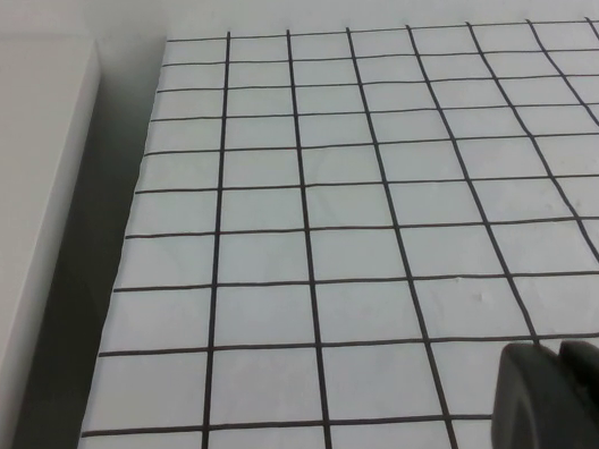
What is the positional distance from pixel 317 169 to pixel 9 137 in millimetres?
212

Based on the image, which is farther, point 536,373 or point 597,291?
point 597,291

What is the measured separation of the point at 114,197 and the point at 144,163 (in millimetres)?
256

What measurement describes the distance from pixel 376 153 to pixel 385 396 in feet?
0.614

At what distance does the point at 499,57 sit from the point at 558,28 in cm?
7.5

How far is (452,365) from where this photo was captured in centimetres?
31.4

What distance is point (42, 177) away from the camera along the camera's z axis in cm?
42.8

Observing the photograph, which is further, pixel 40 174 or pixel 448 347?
pixel 40 174

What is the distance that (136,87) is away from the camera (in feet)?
1.993

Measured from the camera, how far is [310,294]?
348mm

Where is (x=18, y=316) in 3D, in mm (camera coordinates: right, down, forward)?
(-141, 47, 343)

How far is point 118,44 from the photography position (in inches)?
22.86

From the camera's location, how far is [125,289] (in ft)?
1.151

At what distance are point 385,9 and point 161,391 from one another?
1.284ft

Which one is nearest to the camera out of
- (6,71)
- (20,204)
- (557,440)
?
(557,440)

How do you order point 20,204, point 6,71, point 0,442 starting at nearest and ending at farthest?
point 0,442 < point 20,204 < point 6,71

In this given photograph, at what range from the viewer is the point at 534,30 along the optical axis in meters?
0.573

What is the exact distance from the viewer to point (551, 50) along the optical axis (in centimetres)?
54.5

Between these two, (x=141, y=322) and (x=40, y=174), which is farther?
(x=40, y=174)

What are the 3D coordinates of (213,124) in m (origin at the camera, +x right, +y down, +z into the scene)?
(-0.059, -0.070, 0.474)

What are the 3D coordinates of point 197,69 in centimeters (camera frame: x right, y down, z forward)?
(-7.9, -12.1, 53.2)

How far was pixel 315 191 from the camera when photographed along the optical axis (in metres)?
0.414

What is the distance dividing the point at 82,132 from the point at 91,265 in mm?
247
